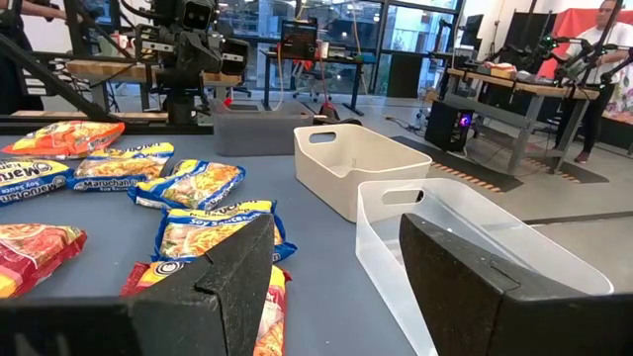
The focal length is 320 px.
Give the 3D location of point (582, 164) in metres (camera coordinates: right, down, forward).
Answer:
(2.707, -0.105, 3.227)

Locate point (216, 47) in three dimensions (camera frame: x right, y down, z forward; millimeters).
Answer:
(-164, -212, 536)

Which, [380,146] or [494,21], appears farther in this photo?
[494,21]

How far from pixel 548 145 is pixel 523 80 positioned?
0.942 m

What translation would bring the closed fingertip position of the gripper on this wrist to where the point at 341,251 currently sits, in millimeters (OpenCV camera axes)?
(19, 64, 240)

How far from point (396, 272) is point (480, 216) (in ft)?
0.547

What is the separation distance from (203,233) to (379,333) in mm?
191

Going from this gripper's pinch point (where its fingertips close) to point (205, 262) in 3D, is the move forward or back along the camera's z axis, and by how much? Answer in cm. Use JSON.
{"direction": "back", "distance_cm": 3.8}

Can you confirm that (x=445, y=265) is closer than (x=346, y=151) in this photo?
Yes

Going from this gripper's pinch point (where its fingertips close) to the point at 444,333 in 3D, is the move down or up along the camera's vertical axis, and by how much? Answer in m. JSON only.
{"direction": "down", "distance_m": 0.021}

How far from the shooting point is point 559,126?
3.148 metres

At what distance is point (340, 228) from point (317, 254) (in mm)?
59

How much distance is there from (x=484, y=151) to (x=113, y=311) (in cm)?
369.1

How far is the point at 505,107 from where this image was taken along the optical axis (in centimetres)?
309.3

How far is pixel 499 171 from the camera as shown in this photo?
9.352 ft

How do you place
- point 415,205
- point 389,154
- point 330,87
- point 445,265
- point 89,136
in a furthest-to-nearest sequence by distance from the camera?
point 330,87
point 89,136
point 389,154
point 415,205
point 445,265

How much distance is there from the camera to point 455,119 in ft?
10.841

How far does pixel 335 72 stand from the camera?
15.122 feet

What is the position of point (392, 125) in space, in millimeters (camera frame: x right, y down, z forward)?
(888, -573, 3699)

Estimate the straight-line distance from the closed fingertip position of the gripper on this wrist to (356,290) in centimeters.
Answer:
21.1

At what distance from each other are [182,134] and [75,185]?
0.281m

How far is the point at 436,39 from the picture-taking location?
4733 millimetres

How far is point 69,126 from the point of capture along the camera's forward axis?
23.70 inches

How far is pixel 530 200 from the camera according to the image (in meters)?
2.385

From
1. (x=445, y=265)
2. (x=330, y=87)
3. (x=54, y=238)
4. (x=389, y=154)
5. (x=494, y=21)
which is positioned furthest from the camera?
(x=330, y=87)

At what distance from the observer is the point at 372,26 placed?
4427mm
